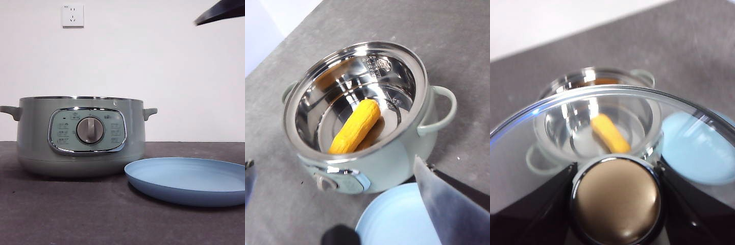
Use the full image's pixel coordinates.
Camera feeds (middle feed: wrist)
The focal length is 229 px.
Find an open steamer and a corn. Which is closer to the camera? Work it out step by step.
Open steamer: at (374, 163), depth ≈ 30.3 cm
Corn: at (355, 126), depth ≈ 38.1 cm
Depths: 30.3 < 38.1
Answer: open steamer
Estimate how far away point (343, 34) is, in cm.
71.3
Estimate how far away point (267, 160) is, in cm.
53.6
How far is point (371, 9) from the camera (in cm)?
72.7
